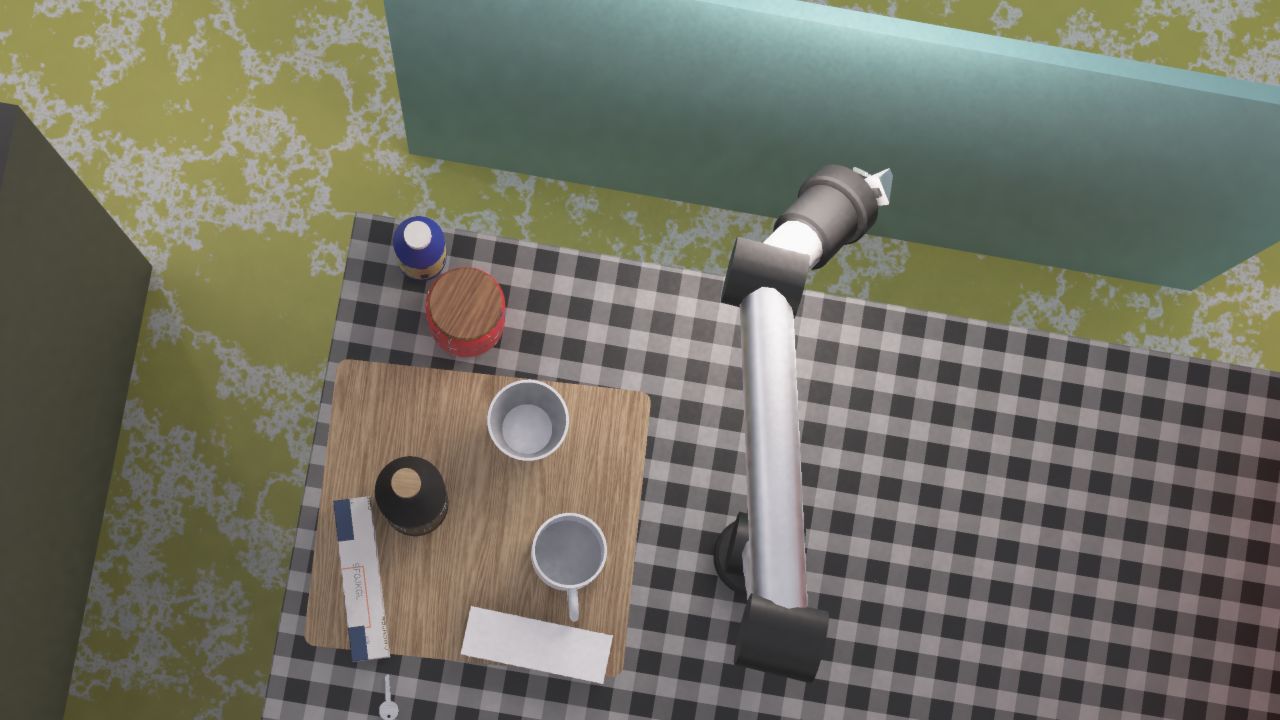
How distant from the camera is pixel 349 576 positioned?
276.0cm

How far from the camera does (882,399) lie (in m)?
2.86

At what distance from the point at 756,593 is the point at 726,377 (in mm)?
574

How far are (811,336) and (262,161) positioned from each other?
115.0 cm

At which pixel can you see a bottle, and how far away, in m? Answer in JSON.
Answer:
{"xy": [420, 248], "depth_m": 2.715}

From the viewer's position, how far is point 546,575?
280.8 cm

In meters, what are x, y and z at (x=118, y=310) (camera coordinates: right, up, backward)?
(-0.734, 0.070, -3.427)

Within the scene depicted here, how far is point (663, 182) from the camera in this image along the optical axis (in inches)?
141.36

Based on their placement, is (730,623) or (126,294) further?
(126,294)

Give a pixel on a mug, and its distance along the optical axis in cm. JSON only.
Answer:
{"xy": [569, 555], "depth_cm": 281.3}

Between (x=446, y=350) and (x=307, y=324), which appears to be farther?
(x=307, y=324)

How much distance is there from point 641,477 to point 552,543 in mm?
129

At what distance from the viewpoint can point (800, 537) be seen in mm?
2339

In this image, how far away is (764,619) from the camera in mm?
2285

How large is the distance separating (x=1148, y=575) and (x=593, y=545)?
65.2cm

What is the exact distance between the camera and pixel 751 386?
239.6cm

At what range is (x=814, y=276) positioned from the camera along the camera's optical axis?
3.70 m

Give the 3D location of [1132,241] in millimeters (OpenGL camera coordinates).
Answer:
(700, 169, -3460)

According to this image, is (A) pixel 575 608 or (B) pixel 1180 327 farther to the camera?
(B) pixel 1180 327
